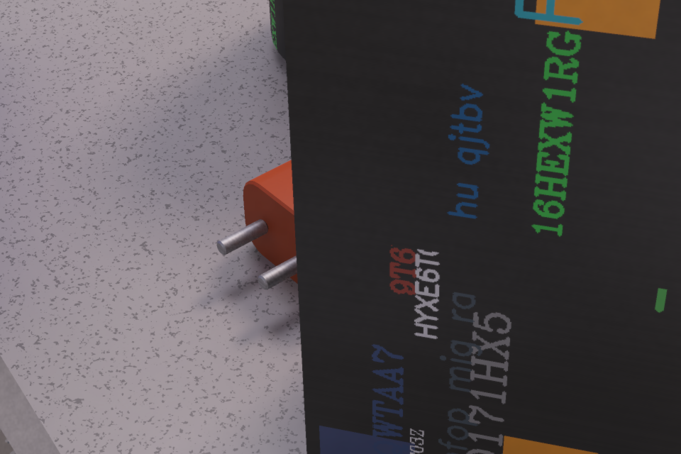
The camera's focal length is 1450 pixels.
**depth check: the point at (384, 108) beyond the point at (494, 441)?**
No.

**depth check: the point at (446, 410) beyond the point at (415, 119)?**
Yes.

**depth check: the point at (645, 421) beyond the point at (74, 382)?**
No.

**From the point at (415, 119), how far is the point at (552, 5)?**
roughly 0.038 m

